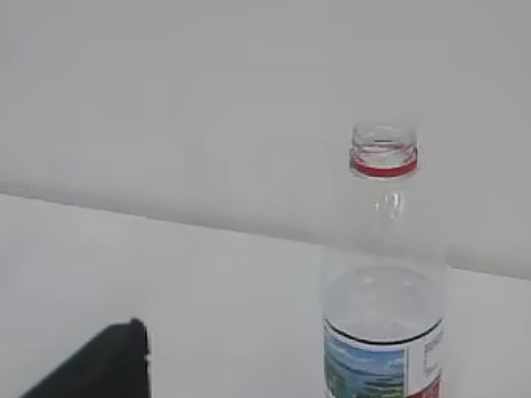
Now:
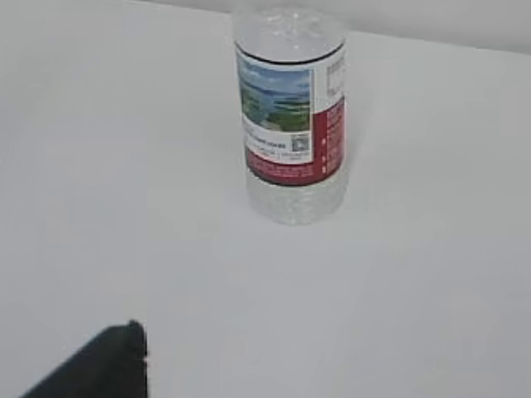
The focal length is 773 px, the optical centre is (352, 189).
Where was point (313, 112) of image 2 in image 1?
[407, 395]
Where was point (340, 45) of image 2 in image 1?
[438, 321]
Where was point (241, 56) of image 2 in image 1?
[329, 330]
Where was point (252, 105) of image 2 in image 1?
[338, 382]
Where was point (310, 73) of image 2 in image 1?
[405, 353]
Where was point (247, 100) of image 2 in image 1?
[333, 375]
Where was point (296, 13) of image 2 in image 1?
[391, 290]
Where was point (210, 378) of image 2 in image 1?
out of view
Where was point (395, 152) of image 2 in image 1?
out of view
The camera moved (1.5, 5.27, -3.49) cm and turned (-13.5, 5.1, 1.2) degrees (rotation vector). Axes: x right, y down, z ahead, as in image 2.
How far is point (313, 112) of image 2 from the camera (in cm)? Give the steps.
Match in image 1: (407, 395)
Lens distortion: small
Without the rotation = (407, 395) rotated by (13.5, -5.1, -1.2) degrees = (339, 207)
Shift in y = 207 - 112 = 95 px
Pixels from centre = 207 - 189 = 18 px
Depth = (focal length * move down - pixels from centre * move ahead) / shift = (773 * 5.27 - 18 * (-3.49)) / 95 = (4073.71 - (-62.82)) / 95 = 4136.53 / 95 = 43.5 cm
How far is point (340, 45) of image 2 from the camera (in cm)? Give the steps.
Match in image 1: (438, 321)
Lens distortion: small
Without the rotation = (438, 321) rotated by (13.5, -5.1, -1.2) degrees = (369, 136)
Shift in y = 136 - 45 = 91 px
Pixels from centre = 136 - 189 = -53 px
Depth = (focal length * move down - pixels from centre * move ahead) / shift = (773 * 5.27 - (-53) * (-3.49)) / 91 = (4073.71 - 184.97) / 91 = 3888.74 / 91 = 42.7 cm
